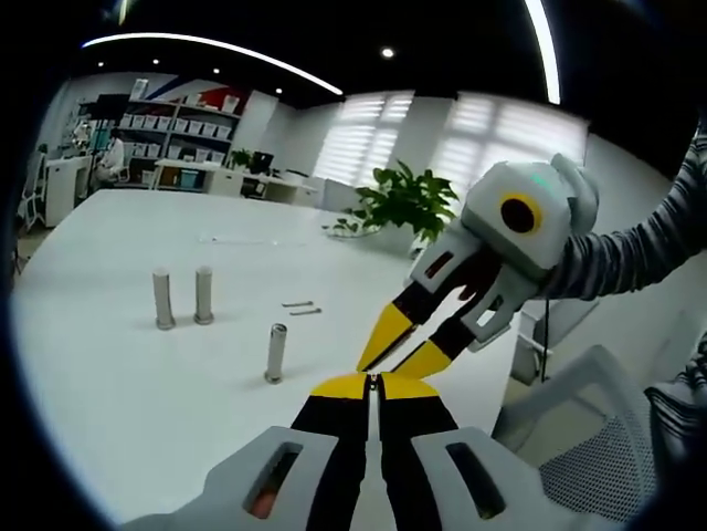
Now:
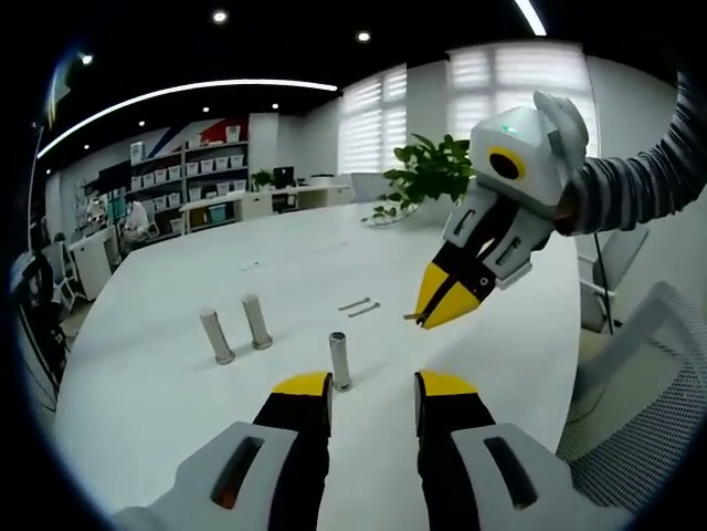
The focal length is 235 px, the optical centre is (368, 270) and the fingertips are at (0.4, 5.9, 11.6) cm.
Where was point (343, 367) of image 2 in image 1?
[278, 359]
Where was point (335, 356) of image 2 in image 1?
[273, 347]
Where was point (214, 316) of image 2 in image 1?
[167, 279]
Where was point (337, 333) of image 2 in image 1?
[280, 325]
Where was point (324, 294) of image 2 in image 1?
[271, 287]
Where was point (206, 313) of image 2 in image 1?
[159, 273]
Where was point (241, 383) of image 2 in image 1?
[177, 353]
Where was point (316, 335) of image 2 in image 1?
[256, 324]
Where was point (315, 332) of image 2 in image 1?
[256, 320]
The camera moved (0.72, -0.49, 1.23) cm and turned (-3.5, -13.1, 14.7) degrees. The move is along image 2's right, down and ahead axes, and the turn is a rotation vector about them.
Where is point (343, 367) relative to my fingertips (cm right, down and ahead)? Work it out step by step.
Match in image 1: (278, 359)
Lens distortion: too large to triangulate
Estimated depth: about 18.8 cm
Right of the camera: about -2.2 cm
Down from the camera: about 8.2 cm
From the fingertips = (right, down, depth) - fingertips = (-2.2, 8.2, 18.8) - (0.4, 5.9, 11.6) = (-2.6, 2.3, 7.2) cm
Between the fingers? no
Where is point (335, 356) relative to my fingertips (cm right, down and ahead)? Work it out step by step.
Match in image 1: (273, 347)
Lens distortion: too large to triangulate
Estimated depth: about 18.3 cm
Right of the camera: about -2.7 cm
Down from the camera: about 7.1 cm
From the fingertips = (right, down, depth) - fingertips = (-2.7, 7.1, 18.3) - (0.4, 5.9, 11.6) = (-3.1, 1.2, 6.7) cm
Between the fingers? no
